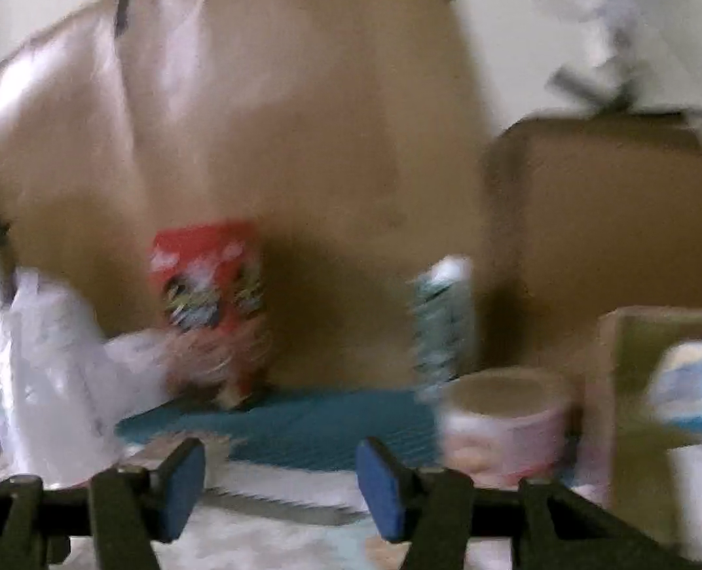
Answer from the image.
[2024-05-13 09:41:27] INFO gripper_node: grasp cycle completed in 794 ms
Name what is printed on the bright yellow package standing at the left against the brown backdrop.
That package is red, not yellow, and its print is too blurry to read.
From the camera's point of view, is the red snack box near x=213, y=304 or the surface at x=394, y=362 farther away? Answer in a sentence.
The surface at x=394, y=362 is the farther one.
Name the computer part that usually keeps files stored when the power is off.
The storage drive (SSD or hard disk)
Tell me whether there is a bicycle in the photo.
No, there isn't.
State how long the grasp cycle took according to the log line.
The grasp cycle took 794 ms.
At what distance from the camera does the surface at x=221, y=143 appear in inches? Tell me briefly.
Roughly 21.2 inches from the viewpoint.
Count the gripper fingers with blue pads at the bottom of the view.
Two
What distance separates the surface at x=67, y=468 from the camera in inches? Tell me briefly.
Maybe 10.7 inches.
distance camera the surface at x=577, y=332
Use inches. Answer in a sentence.
I'd estimate 17.5 inches.
